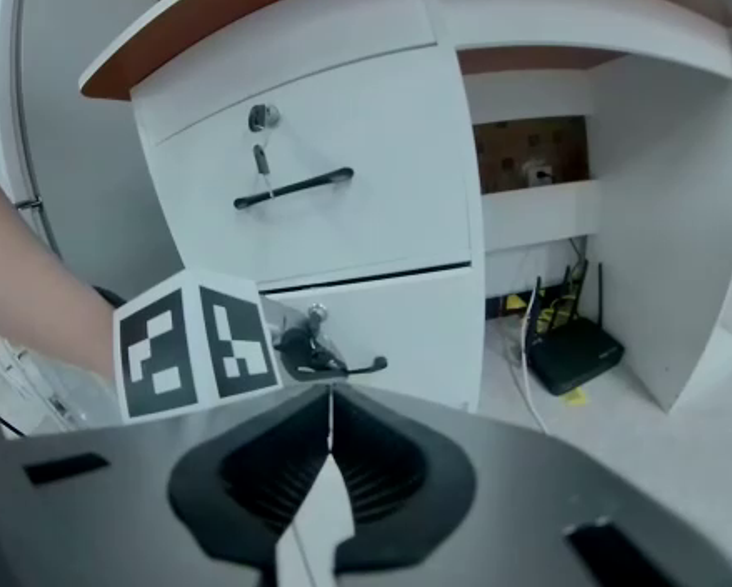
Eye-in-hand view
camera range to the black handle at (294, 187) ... 18.3 centimeters
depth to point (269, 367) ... 13.5 centimeters
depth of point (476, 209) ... 20.4 centimeters
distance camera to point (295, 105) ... 16.6 centimeters
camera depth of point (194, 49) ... 13.5 centimeters
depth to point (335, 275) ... 23.9 centimeters
